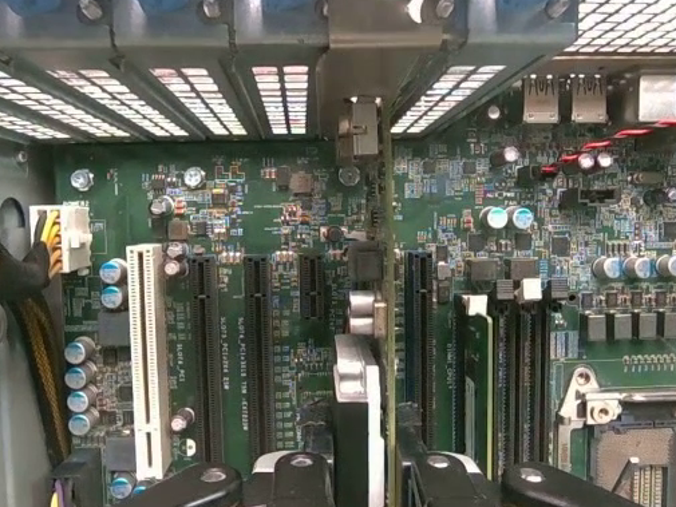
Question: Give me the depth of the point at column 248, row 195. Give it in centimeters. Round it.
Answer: The camera is 20 centimeters from the point at column 248, row 195.

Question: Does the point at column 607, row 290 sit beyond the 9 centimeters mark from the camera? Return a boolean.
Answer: true

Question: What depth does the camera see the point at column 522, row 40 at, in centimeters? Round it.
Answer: It's roughly 10 centimeters from the lens.

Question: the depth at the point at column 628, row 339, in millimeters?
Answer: That's 211 millimeters.

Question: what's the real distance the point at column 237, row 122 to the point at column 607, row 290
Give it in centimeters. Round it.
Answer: I'd say 16 centimeters.

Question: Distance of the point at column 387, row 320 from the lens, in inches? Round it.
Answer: It's about 6 inches away.

